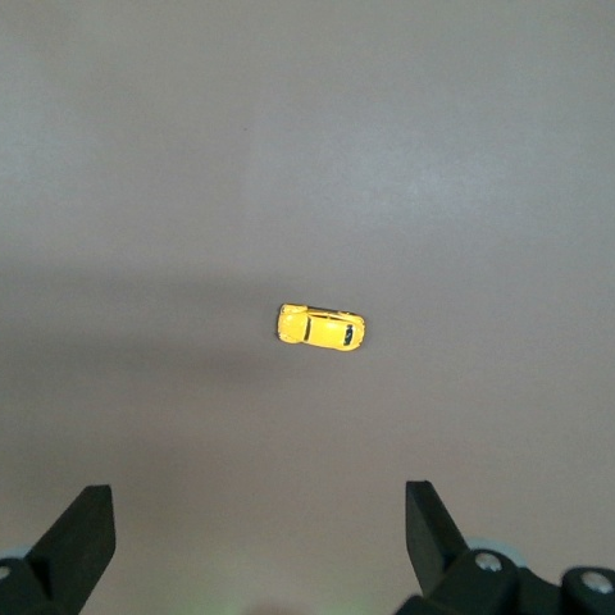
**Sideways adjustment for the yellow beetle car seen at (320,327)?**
For the yellow beetle car seen at (320,327): 1.8 inches to the right.

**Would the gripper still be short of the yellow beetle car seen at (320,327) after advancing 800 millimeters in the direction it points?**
No.

